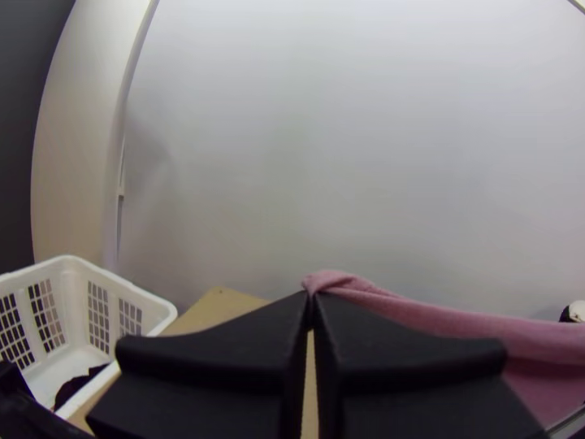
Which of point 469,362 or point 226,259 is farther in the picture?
point 226,259

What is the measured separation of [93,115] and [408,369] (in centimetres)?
100.0

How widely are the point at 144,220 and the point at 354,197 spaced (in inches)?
23.11

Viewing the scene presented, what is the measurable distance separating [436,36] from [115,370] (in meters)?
0.940

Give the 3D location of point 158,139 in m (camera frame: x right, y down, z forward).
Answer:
(-0.372, -0.220, 0.687)

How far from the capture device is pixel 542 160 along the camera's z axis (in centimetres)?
52.5

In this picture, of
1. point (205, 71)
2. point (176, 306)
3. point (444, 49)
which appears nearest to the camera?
point (444, 49)

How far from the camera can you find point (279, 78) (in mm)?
612

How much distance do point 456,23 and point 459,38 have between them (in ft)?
0.162

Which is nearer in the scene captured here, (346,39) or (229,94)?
(346,39)

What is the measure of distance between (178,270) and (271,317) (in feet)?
2.481

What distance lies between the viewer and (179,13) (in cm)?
61.0

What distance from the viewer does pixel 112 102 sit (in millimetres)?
672

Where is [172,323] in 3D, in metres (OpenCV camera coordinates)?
(-0.232, 0.196, 0.477)

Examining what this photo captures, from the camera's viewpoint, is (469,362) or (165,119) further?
(165,119)

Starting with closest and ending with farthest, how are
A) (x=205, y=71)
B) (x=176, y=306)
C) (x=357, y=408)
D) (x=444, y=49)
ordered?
(x=357, y=408) → (x=444, y=49) → (x=205, y=71) → (x=176, y=306)

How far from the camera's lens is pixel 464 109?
55.0 cm

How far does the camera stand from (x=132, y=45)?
25.24 inches

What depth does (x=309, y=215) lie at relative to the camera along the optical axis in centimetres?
66.3

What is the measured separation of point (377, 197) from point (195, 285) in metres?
0.541

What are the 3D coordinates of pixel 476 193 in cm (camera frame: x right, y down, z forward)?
(45.2, -6.8, 58.3)

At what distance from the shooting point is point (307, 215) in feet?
2.179

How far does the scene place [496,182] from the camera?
1.861ft
